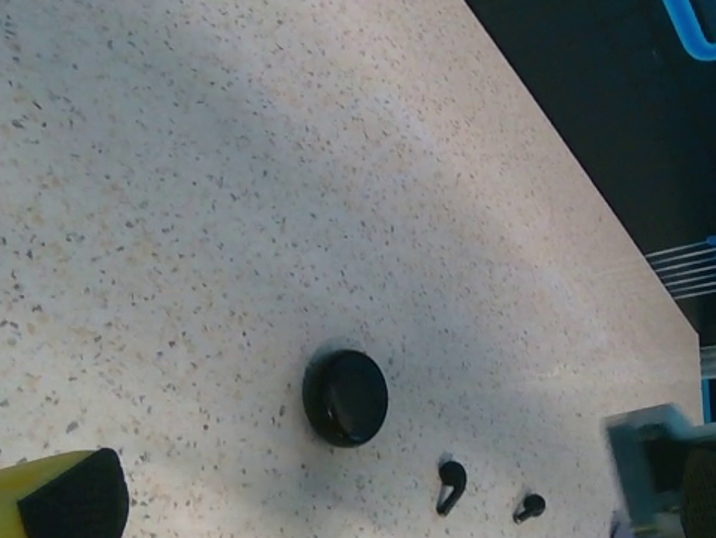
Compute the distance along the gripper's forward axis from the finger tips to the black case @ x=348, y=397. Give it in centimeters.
15.9 cm

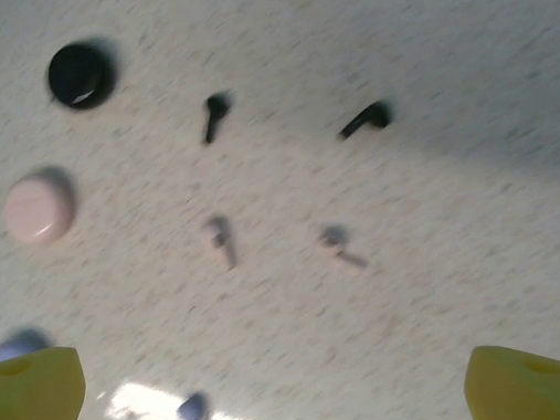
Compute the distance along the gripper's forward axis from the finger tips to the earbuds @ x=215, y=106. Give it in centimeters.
21.6 cm

